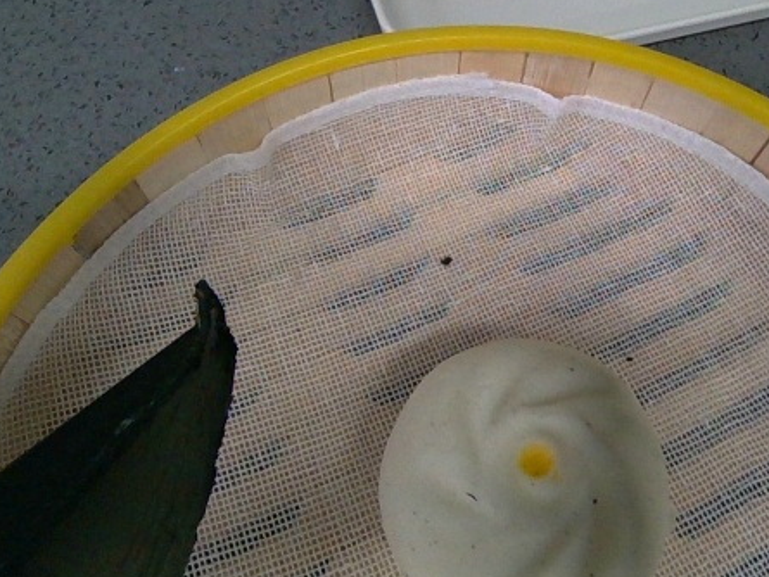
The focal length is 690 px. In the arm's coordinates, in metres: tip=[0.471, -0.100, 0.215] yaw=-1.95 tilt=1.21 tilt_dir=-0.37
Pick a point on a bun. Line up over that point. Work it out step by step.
Bun: pixel (526, 493)
Going straight down, the gripper lands at: (503, 423)
Error right in the picture ≈ 0.004 m
Error up in the picture ≈ -0.012 m
Picture right, in the arm's axes = (cos(yaw), sin(yaw)) = (cos(-1.95), sin(-1.95)) = (-0.370, -0.929)
Picture up, in the arm's axes = (-sin(yaw), cos(yaw)) = (0.929, -0.370)
Move = error right × picture right + error up × picture up = 0.004 × (-0.370, -0.929) + (-0.012) × (0.929, -0.370) = (-0.013, 0.001) m
Goal = tip + move = (0.471, -0.100) + (-0.013, 0.001) = (0.458, -0.099) m
Distance to move = √((-0.013)² + 0.001²) = 0.013 m
Lined up already (within 0.02 m)? 0.013 < 0.02, so yes
